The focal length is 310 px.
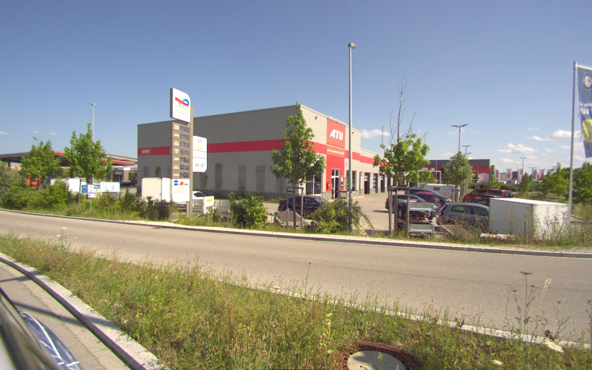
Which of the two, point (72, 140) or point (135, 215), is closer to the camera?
point (135, 215)

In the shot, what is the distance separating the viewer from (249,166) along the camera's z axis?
31.6 m

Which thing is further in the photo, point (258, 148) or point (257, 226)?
point (258, 148)

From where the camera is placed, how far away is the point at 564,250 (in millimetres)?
6995

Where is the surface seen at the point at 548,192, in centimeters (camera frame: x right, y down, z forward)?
(3851, 120, 4611)

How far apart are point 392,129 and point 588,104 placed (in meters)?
10.1

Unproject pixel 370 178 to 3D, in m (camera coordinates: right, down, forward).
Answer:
(13.32, -0.86, 51.70)

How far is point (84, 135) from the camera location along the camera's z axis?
20.3m

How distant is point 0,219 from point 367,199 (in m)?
33.8

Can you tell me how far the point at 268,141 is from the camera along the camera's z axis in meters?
30.4

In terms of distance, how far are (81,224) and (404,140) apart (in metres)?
14.1

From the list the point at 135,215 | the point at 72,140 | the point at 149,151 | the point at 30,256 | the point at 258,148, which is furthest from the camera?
the point at 149,151

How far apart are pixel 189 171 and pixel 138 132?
30232 millimetres

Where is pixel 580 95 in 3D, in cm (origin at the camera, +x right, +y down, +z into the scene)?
(1267, -376, 1349)

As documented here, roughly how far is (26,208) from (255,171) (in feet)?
58.4

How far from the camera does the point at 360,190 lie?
47.3 meters

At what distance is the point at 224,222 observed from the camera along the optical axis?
42.7 feet

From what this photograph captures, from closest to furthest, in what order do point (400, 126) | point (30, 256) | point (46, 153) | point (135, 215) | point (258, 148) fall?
point (30, 256), point (400, 126), point (135, 215), point (46, 153), point (258, 148)

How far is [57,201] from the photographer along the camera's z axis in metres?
20.0

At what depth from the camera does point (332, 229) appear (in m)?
10.9

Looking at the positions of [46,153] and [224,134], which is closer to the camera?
[46,153]

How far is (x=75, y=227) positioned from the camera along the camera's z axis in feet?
42.7

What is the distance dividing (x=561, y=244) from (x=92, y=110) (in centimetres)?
2768
